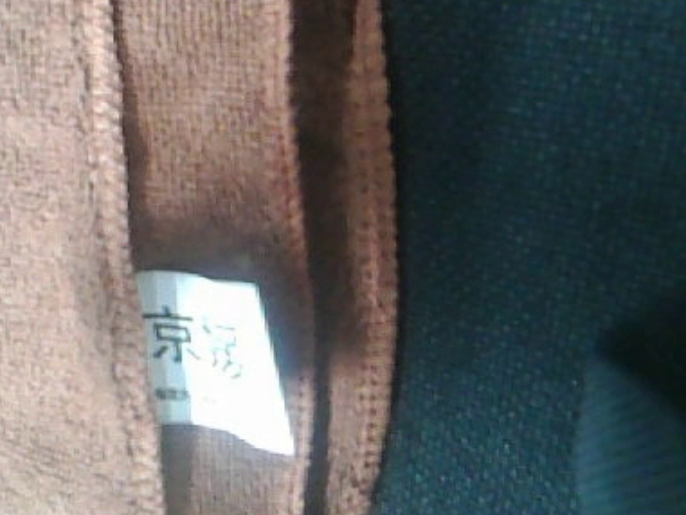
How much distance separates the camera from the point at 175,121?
0.110 meters.
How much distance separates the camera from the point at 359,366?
0.125 meters.
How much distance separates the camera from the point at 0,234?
0.131 meters.
